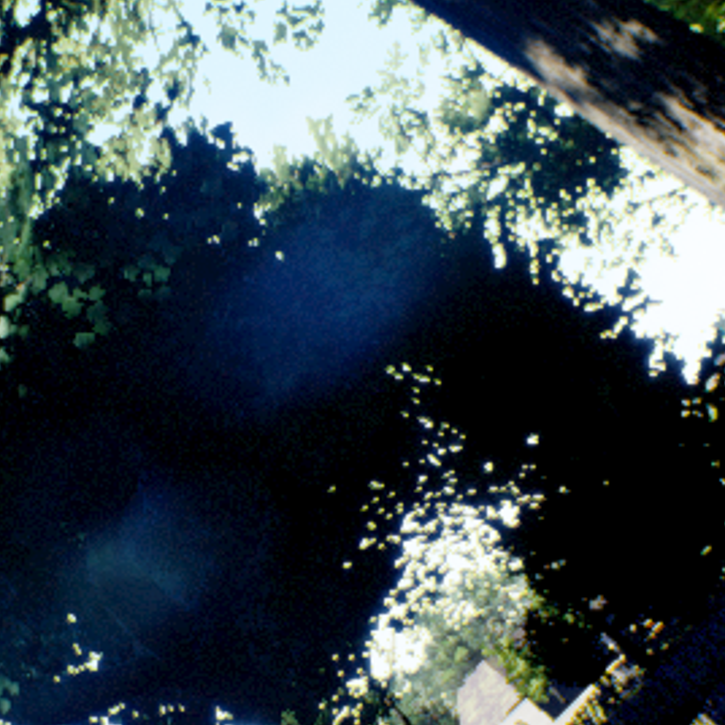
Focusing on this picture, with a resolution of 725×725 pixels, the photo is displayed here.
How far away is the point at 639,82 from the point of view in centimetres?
489

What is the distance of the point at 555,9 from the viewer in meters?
5.07

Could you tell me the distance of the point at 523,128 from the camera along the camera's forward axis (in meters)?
40.1

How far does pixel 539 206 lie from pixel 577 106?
41734 millimetres

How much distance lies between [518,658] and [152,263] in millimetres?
55431

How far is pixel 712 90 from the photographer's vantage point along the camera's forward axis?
4.75 meters

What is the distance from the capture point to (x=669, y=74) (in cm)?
483

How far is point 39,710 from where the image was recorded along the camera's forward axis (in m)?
26.8

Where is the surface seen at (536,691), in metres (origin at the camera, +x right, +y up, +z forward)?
(12.64, -25.03, 65.82)

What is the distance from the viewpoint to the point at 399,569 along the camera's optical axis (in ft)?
148

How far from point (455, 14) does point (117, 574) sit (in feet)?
76.4

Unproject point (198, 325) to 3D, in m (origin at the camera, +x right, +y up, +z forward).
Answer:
(-4.13, 0.81, 21.03)

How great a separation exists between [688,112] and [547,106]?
3475 centimetres

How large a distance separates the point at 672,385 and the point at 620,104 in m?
26.3

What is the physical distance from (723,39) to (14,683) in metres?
18.5

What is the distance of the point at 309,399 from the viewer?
2553cm

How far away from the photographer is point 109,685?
28.4 meters

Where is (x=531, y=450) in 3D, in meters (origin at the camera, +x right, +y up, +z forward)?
(5.50, -3.20, 30.83)
